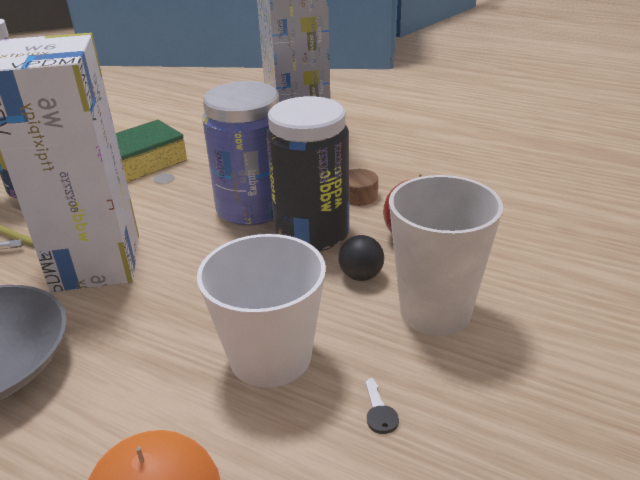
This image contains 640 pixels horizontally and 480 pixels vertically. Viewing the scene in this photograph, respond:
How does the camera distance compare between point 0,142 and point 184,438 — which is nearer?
point 184,438

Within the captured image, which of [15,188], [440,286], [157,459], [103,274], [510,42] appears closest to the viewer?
[157,459]

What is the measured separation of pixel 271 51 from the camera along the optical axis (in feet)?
2.12

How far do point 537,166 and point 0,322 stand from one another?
1.847ft

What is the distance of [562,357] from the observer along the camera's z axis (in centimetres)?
47.5

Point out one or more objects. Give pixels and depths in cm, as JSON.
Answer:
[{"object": "jar", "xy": [309, 170], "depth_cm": 54.2}, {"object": "cup", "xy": [262, 284], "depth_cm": 48.9}]

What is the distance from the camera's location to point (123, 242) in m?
0.54

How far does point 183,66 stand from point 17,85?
0.60 metres

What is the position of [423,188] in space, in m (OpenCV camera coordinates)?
(0.080, -0.040, 0.497)

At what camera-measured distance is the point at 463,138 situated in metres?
0.79

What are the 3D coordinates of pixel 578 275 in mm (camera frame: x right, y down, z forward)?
(225, 31, 555)

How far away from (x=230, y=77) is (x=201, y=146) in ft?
0.79

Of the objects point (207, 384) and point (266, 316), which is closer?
point (266, 316)

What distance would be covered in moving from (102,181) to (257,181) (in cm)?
15.0

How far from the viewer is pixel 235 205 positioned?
62.0 cm

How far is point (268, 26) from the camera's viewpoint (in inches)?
25.44

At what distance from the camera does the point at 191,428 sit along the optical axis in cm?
43.2

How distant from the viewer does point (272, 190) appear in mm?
579
